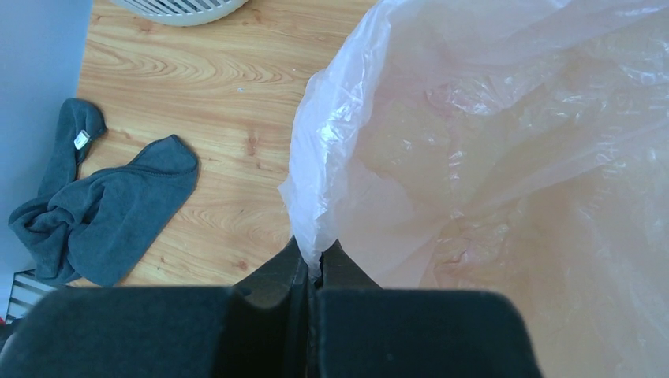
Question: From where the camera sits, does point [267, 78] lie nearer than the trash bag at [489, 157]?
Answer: No.

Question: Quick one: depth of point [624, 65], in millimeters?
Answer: 278 mm.

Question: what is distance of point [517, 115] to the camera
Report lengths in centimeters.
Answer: 29.2 cm.

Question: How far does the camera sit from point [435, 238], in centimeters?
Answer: 34.1 cm.

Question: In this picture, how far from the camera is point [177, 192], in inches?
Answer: 19.3 in.

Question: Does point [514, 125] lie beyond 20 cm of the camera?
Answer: Yes.

